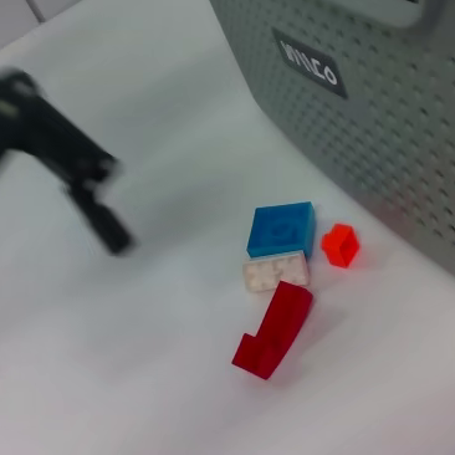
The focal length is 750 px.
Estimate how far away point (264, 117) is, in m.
0.491
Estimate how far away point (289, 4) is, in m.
0.314
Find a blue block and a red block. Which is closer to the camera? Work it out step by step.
Blue block: pixel (282, 230), depth ≈ 39.8 cm
Red block: pixel (260, 354), depth ≈ 34.9 cm
Depths: 34.9 < 39.8
Closer: red block
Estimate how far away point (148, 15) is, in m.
0.667
